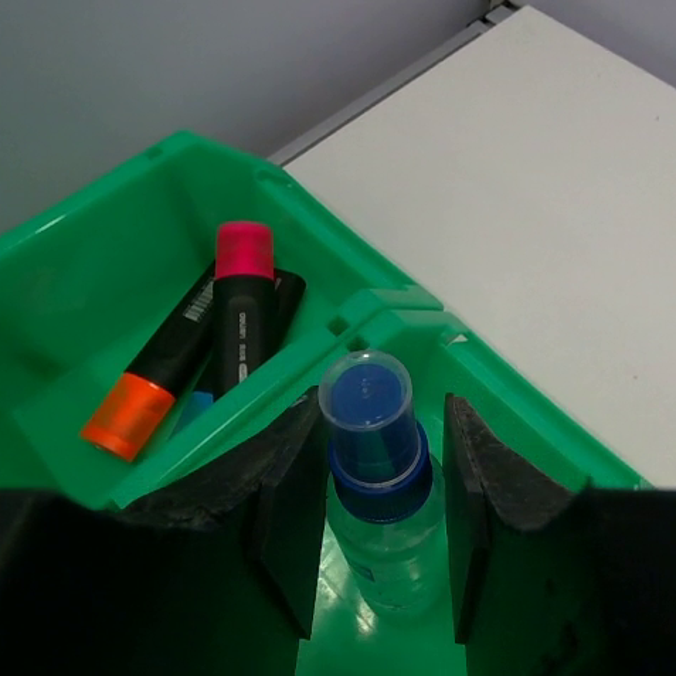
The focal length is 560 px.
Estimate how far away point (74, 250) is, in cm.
21.8
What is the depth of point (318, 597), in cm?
22.0
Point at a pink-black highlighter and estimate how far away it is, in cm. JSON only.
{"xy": [237, 312], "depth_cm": 24.4}
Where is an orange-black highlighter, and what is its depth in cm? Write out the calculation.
Location: (148, 394)
Endpoints: (105, 448), (212, 300)
Span in pixels = √((212 - 105)² + (448 - 300)²) = 183 px
Physical span ≈ 8.0 cm
Depth = focal length × physical span / span in pixels = 560 × 8.0 / 183 = 24.5 cm
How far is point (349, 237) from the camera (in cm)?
25.9
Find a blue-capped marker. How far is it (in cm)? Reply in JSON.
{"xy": [379, 475], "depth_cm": 11.9}
